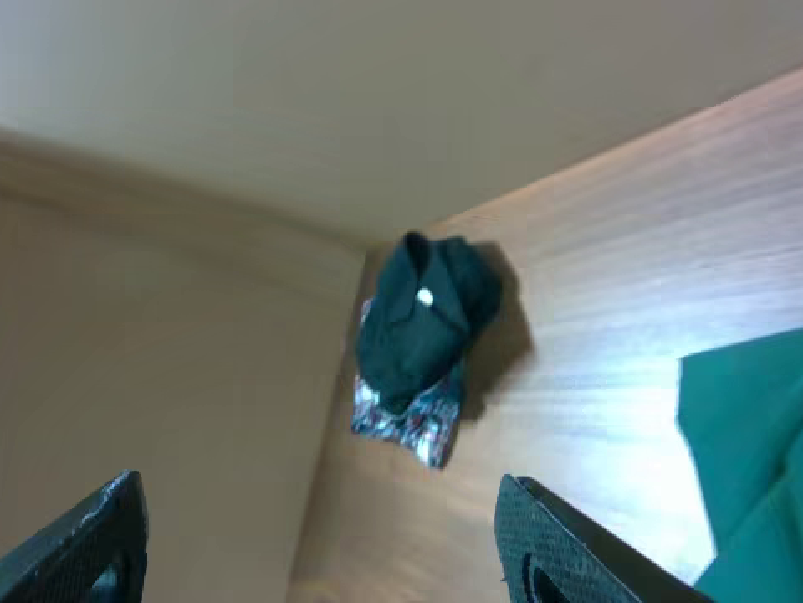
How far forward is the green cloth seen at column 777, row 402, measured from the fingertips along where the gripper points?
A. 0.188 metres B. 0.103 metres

A

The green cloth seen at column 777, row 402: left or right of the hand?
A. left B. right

B

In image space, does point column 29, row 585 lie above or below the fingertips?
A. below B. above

A

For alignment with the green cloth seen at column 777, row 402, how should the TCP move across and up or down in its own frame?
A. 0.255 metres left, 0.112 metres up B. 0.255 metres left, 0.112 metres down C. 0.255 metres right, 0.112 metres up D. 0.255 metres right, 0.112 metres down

D

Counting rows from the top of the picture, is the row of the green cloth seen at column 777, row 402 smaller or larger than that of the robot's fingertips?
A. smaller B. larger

A

